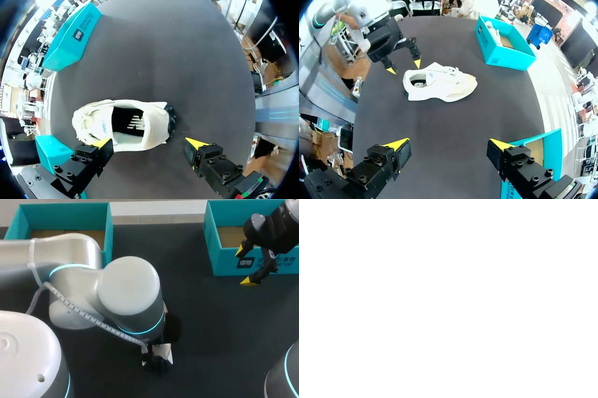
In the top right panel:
Could you estimate how far the shoe at [440, 82] is from the camera?
(A) 349 millimeters
(B) 75 millimeters
(C) 35 millimeters
(D) 162 millimeters
Answer:
A
Judging by the image, how wide do you think the shoe at [440, 82] is?
(A) 78 millimeters
(B) 127 millimeters
Answer:
B
